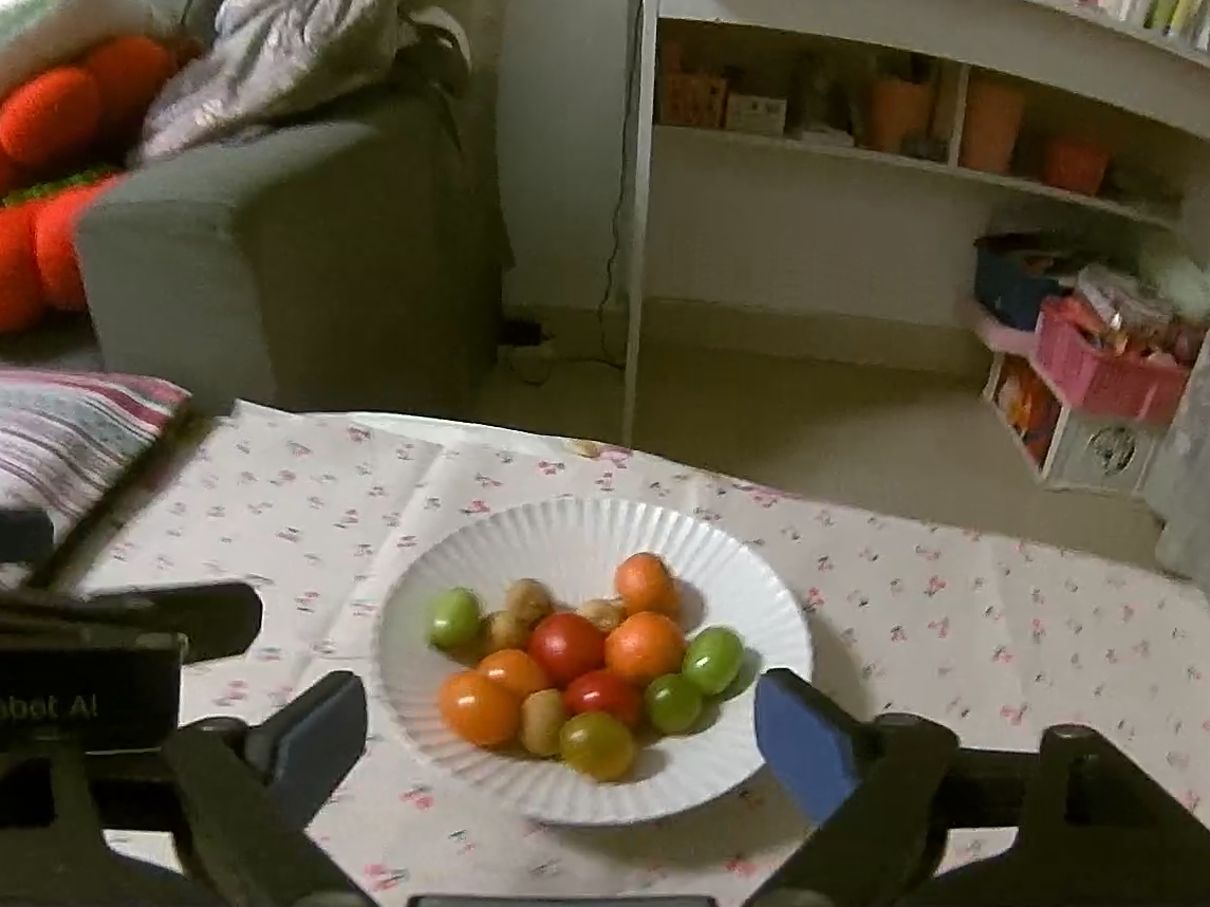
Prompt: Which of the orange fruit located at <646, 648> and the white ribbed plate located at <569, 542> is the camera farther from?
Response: The white ribbed plate.

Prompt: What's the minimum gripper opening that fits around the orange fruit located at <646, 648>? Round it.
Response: Around 0.04 meters across.

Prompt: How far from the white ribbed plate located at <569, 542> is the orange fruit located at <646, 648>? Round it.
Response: About 0.10 meters apart.

